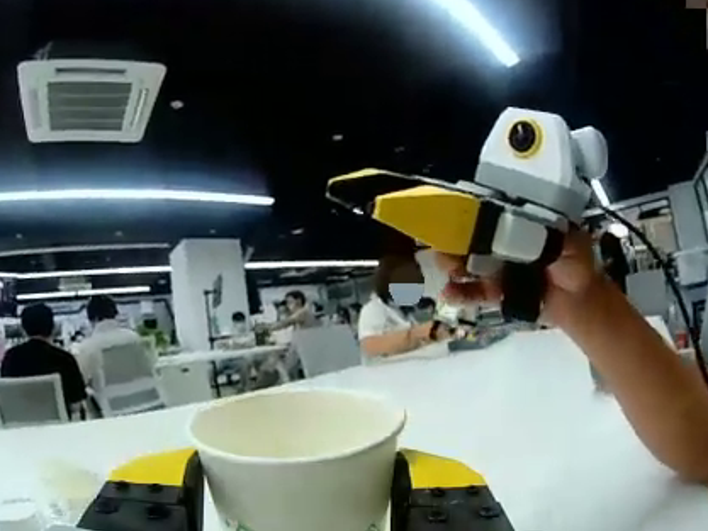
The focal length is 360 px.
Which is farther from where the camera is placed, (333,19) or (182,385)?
(182,385)

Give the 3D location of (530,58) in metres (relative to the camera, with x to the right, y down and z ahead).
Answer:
(1.482, -1.675, 2.310)

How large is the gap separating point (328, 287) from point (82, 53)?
466.6 cm

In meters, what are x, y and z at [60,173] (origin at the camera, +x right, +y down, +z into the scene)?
(-2.783, -0.973, 2.551)

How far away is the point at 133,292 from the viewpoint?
16.186 feet

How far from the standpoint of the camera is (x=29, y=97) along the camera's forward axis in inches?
54.41

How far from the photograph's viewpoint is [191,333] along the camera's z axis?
4718 mm

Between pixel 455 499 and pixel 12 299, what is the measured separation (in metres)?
3.304

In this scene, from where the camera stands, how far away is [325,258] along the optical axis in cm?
556.1

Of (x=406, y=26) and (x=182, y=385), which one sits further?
(x=182, y=385)

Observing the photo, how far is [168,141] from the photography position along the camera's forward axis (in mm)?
2719

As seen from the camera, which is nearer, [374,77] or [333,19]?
[333,19]

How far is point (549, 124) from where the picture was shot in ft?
0.630

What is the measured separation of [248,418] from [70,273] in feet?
20.508

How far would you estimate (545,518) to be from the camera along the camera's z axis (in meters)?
0.241

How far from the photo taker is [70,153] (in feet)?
7.638

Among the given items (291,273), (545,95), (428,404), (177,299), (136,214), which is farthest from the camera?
(291,273)

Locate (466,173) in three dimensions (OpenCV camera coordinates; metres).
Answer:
(1.516, -1.226, 4.559)

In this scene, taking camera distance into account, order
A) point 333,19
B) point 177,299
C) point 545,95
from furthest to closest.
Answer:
point 177,299
point 545,95
point 333,19

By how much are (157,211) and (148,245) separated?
1.188m

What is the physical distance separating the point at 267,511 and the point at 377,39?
100.26 inches

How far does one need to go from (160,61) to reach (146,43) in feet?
0.675

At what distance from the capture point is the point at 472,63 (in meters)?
2.396
